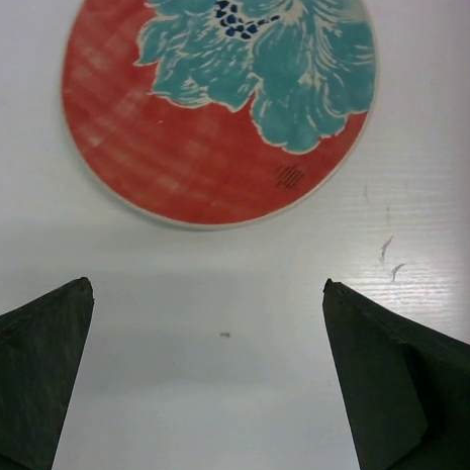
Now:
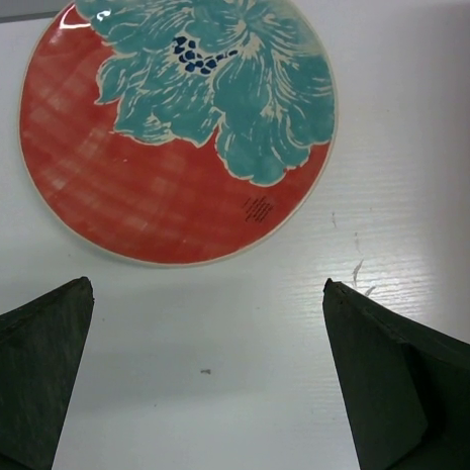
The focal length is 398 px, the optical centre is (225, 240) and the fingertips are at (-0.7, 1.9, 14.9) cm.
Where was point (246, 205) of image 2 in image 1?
[278, 172]
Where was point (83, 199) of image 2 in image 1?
[117, 157]
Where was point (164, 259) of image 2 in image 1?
[192, 219]
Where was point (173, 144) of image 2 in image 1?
[208, 107]
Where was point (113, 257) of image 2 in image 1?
[143, 214]
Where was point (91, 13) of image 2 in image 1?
out of view
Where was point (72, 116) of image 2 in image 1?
[111, 76]
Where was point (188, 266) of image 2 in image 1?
[215, 228]
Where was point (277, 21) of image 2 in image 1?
out of view
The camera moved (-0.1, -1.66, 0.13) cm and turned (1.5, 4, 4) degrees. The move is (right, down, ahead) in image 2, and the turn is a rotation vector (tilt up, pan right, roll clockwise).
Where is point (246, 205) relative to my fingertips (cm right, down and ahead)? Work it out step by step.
Same point in image 1: (278, 172)
Lens distortion: small
Without the rotation = (278, 172) rotated by (-1.5, -4, -4) degrees = (245, 181)
Parallax in y = 181 - 205 = -24 px
Pixels from centre = 181 - 240 = -59 px
Depth = (focal length * move down - pixels from centre * move ahead) / parallax = (398 * (-1.66) - (-59) * 0.13) / (-24) = (-660.68 - (-7.67)) / (-24) = -653.01 / (-24) = 27.2 cm
Right of the camera = (x - centre x) * depth / focal length = (246 - 225) * 27.2 / 398 = 1.4 cm
Down from the camera = (y - centre y) * depth / focal length = (205 - 240) * 27.2 / 398 = -2.4 cm
Offset = (right, down, depth) - fingertips = (1.4, -2.4, 27.2) - (-0.7, 1.9, 14.9) = (2.1, -4.3, 12.3) cm
Between the fingers? no
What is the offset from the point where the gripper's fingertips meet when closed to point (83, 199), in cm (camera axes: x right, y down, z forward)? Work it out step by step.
Same point in image 1: (117, 157)
Lens distortion: small
Without the rotation = (117, 157) rotated by (-1.5, -4, -4) degrees = (82, 175)
Parallax in y = 175 - 199 = -24 px
Pixels from centre = 175 - 240 = -65 px
Depth = (focal length * move down - pixels from centre * move ahead) / parallax = (398 * (-1.66) - (-65) * 0.13) / (-24) = (-660.68 - (-8.45)) / (-24) = -652.23 / (-24) = 27.2 cm
Right of the camera = (x - centre x) * depth / focal length = (83 - 225) * 27.2 / 398 = -9.7 cm
Down from the camera = (y - centre y) * depth / focal length = (199 - 240) * 27.2 / 398 = -2.8 cm
Offset = (right, down, depth) - fingertips = (-9.7, -2.8, 27.2) - (-0.7, 1.9, 14.9) = (-9.0, -4.7, 12.3) cm
Between the fingers? no
